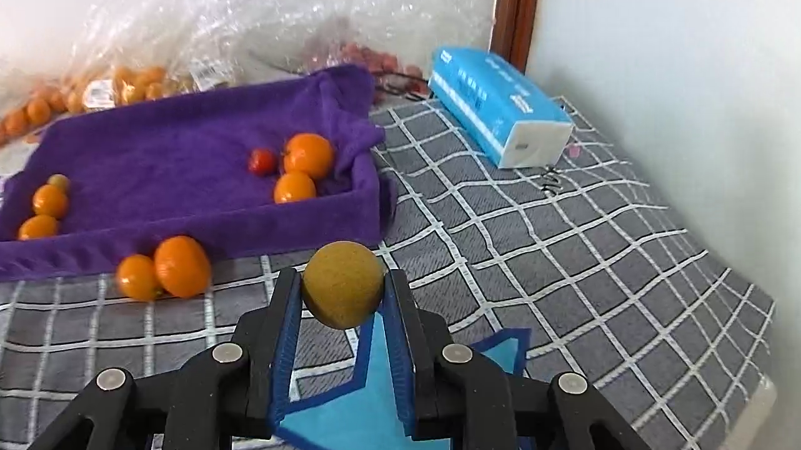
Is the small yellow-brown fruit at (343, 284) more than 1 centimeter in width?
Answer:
Yes.
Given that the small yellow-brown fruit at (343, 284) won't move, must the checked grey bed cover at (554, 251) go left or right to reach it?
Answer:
Left.
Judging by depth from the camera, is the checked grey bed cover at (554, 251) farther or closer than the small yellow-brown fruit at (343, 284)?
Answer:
Farther.
